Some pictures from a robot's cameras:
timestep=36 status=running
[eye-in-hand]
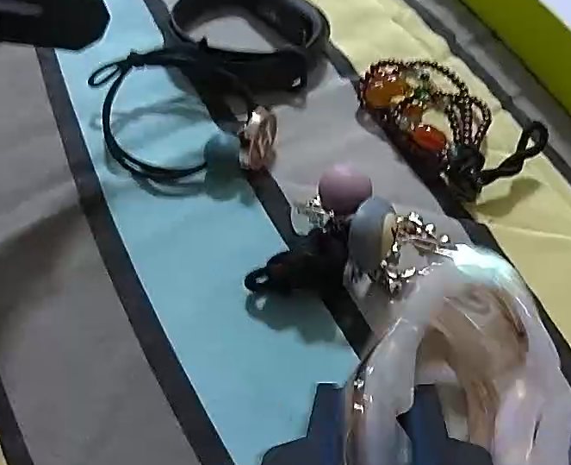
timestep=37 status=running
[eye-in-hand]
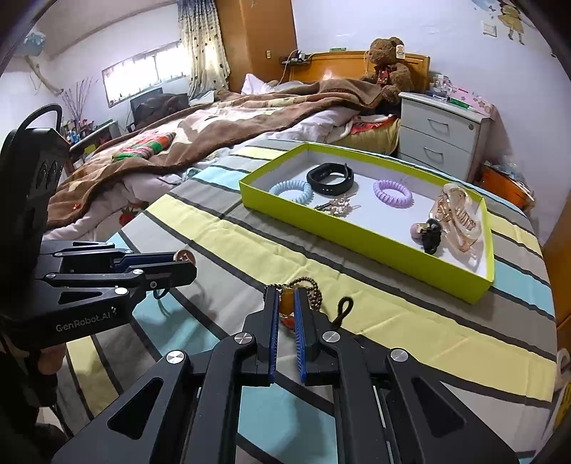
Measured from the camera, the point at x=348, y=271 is 18.2 cm away.
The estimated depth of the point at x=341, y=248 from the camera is 20.1 cm.
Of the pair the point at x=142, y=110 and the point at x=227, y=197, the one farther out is the point at x=142, y=110.
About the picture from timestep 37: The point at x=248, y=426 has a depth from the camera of 9.9 cm.
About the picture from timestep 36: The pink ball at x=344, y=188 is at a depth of 14.5 cm.
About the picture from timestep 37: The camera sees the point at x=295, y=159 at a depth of 31.6 cm.
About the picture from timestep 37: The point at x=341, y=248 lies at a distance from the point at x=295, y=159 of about 17.7 cm.
